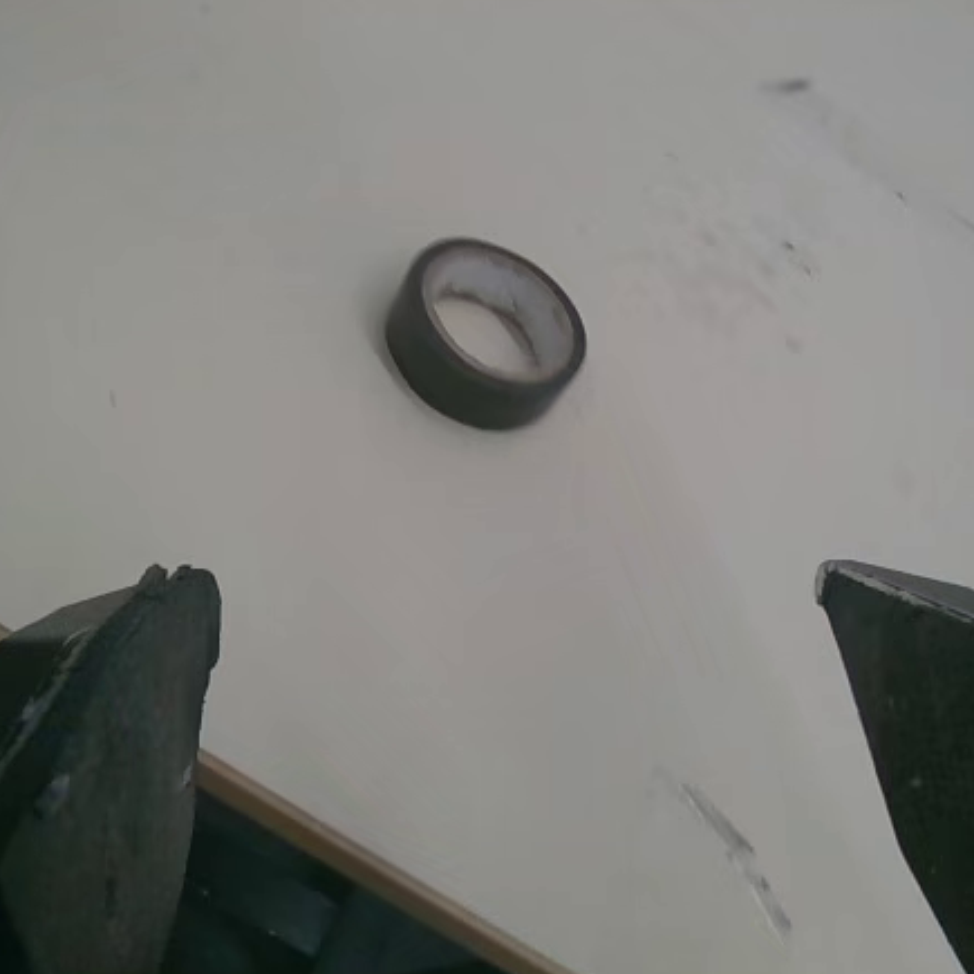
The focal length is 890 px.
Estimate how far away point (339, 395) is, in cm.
21.2
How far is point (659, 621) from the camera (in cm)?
21.4
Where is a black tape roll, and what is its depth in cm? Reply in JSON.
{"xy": [475, 272], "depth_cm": 23.7}
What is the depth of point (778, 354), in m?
0.294
